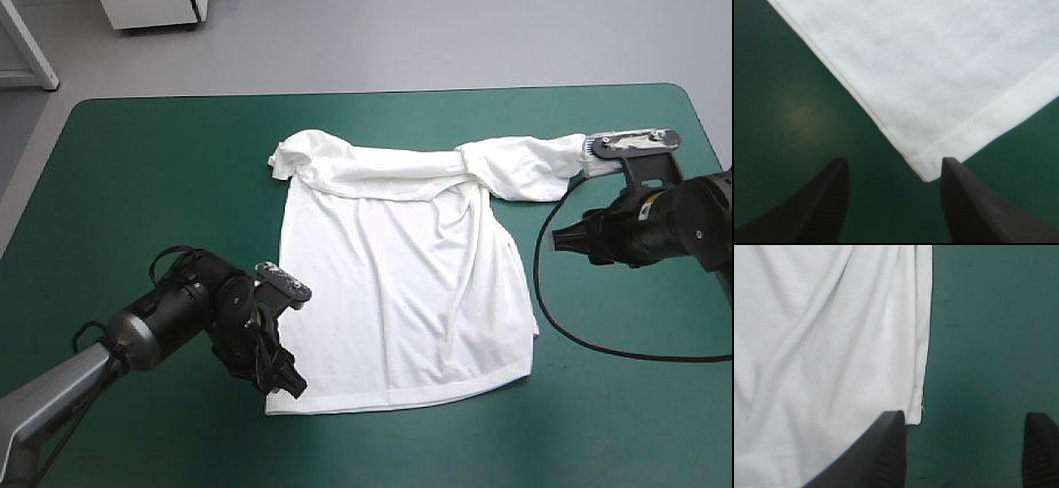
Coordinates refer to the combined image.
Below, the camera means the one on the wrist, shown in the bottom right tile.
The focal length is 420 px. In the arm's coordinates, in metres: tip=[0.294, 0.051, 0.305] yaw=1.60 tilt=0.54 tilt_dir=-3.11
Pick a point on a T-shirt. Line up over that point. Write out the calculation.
T-shirt: at (791, 300)
Where the gripper would land: (960, 419)
Offset right in the image ≈ -0.142 m
Offset up in the image ≈ 0.095 m
Image right, in the arm's axes = (cos(yaw), sin(yaw)) = (cos(1.60), sin(1.60)) = (-0.029, 1.000)
Image up, in the arm's axes = (-sin(yaw), cos(yaw)) = (-1.000, -0.029)
Move = offset right × image right + offset up × image up = -0.142 × (-0.029, 1.000) + 0.095 × (-1.000, -0.029) = (-0.091, -0.145) m
Target = tip + move = (0.294, 0.051) + (-0.091, -0.145) = (0.203, -0.094) m
Distance to move = √((-0.091)² + (-0.145)²) = 0.171 m
Lined up to begin with (within 0.02 m)? 0.171 ≥ 0.02, so no
